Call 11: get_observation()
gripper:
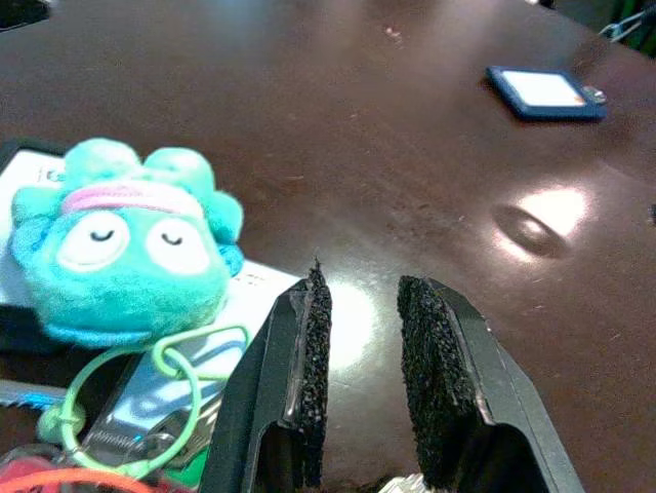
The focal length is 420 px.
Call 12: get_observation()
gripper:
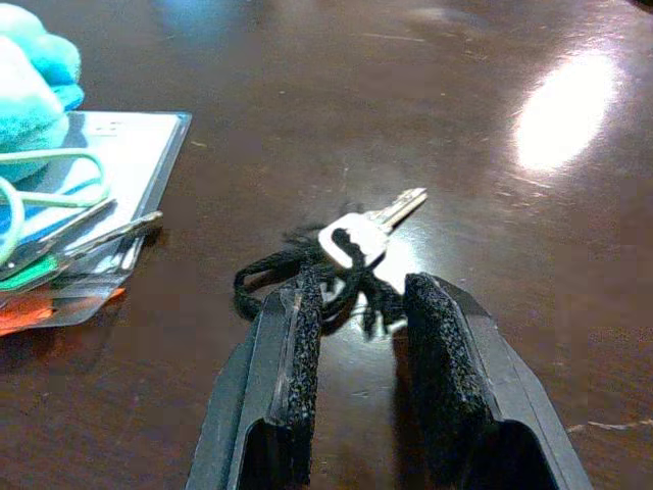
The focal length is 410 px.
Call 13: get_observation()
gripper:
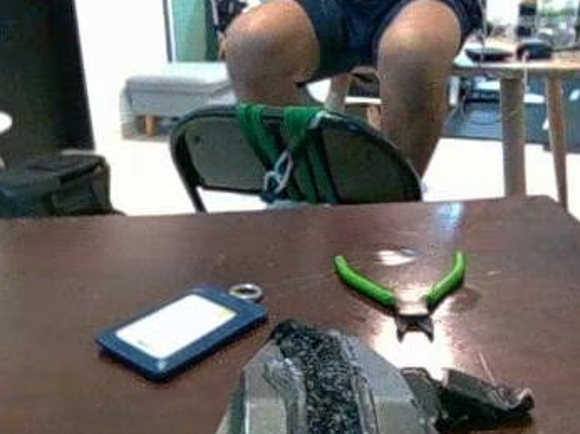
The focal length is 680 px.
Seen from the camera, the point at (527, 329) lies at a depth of 0.47 meters.
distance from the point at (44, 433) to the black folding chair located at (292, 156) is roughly 0.74 meters
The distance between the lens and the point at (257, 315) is 0.49 meters.
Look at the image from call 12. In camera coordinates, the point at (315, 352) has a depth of 0.09 meters.
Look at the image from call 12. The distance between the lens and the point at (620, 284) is 0.14 meters.
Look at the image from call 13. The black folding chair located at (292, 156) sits 1.07 meters from the camera.
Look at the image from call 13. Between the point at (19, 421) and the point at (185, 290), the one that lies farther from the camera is the point at (185, 290).
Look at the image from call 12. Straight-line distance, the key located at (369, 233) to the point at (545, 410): 0.09 meters.
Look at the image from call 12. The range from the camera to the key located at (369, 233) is 0.15 meters.
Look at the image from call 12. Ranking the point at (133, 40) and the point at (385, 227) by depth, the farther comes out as the point at (133, 40).
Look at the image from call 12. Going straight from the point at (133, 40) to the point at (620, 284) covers 0.27 meters.
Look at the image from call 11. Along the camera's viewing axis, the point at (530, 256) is 0.25 meters out.
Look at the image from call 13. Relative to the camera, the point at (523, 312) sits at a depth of 0.50 meters.
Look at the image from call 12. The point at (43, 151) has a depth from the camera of 0.15 meters.
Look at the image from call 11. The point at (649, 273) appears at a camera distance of 0.26 meters.
